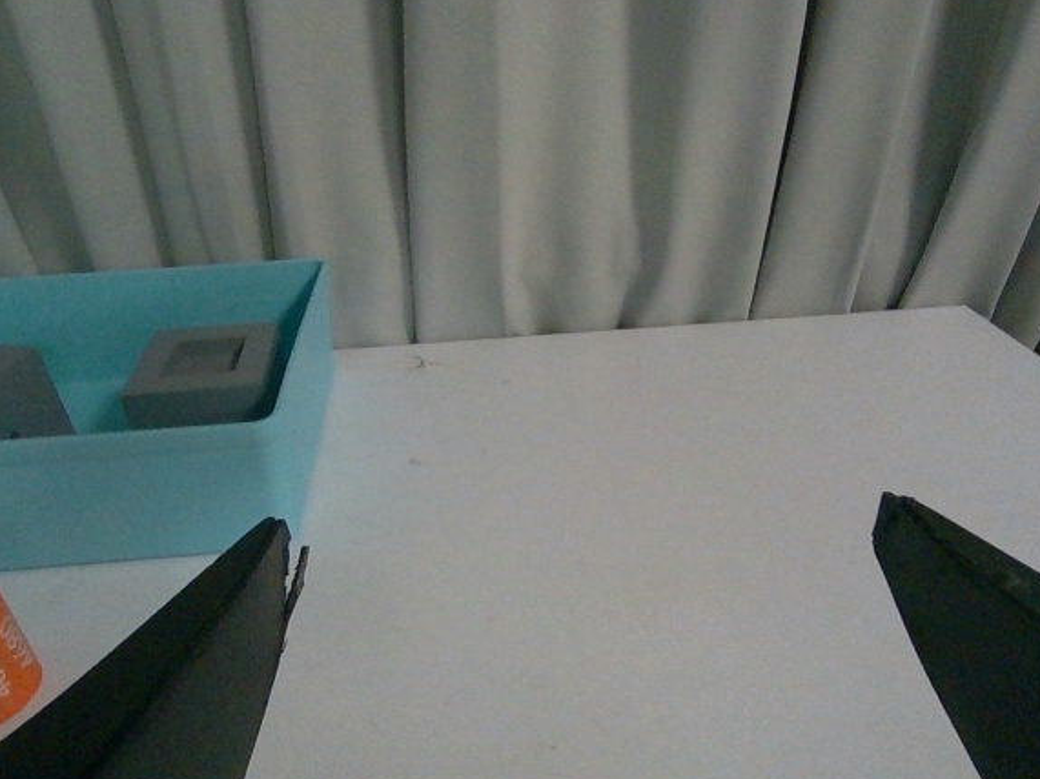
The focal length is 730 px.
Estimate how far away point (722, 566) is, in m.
0.448
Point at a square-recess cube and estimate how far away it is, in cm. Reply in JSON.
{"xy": [195, 375], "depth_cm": 48.8}
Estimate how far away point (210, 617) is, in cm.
7.8
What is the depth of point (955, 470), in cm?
51.8
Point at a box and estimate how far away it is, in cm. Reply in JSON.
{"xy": [112, 512], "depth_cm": 43.4}
